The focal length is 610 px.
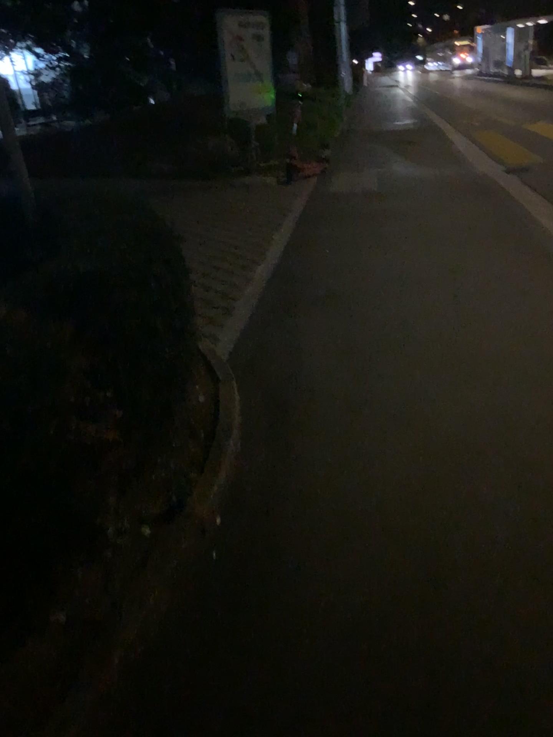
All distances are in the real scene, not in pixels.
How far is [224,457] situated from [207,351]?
114 cm

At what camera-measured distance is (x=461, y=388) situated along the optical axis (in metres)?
3.00

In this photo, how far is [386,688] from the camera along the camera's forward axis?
1.56m

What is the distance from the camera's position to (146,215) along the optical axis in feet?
8.89

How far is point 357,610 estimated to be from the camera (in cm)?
180

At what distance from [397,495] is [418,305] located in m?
2.07

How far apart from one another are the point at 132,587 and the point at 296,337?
2.14 m

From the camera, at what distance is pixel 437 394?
117 inches

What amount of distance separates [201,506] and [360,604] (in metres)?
0.64

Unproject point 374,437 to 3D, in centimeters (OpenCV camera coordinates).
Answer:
(43, 33, 265)

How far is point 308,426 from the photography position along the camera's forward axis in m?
2.77

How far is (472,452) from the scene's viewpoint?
2500 mm

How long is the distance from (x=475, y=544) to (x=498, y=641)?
39 cm

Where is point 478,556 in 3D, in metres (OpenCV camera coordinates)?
(0.65, 0.62, 1.96)

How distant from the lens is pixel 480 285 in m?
4.35

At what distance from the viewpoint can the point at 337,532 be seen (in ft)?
6.93

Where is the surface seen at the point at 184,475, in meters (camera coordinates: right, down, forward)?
(-0.35, 0.44, 2.36)
